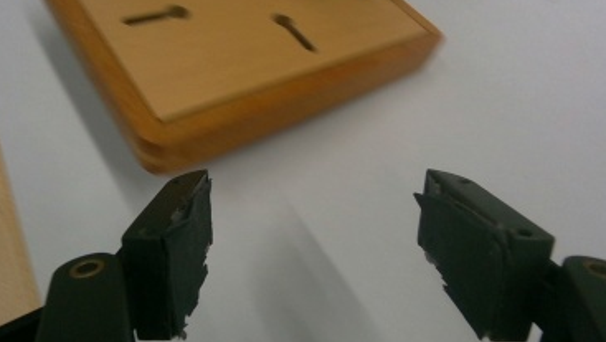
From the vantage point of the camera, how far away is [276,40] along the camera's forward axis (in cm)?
16.9

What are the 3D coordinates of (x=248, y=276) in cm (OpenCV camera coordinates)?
(-2.0, 3.9, 13.3)

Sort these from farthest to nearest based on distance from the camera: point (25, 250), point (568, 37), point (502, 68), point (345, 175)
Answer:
1. point (568, 37)
2. point (502, 68)
3. point (345, 175)
4. point (25, 250)

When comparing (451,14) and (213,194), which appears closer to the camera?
(213,194)

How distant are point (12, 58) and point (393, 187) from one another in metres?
0.187

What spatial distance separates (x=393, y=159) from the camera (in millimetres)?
175

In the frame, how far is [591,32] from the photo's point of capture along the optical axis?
0.276 metres

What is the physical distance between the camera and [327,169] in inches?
6.49

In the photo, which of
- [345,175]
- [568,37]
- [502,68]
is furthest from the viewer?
[568,37]

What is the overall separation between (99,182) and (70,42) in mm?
62

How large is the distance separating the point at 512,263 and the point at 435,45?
16.1cm

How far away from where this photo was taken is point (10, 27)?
6.66 inches

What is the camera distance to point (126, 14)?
15.2 cm

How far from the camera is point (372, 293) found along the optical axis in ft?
0.457

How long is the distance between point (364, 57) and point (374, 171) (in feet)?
0.183

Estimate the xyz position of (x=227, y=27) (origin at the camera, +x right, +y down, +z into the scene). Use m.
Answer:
(-0.035, -0.066, 0.165)

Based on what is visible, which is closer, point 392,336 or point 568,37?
point 392,336

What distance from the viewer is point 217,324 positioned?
0.122 metres

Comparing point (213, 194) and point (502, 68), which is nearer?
point (213, 194)

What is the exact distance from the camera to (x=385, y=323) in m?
0.134

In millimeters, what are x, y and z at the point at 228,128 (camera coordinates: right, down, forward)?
(-29, -17, 140)

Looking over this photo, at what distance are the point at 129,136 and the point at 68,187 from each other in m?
0.036

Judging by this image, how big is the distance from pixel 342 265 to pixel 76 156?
4.61 inches
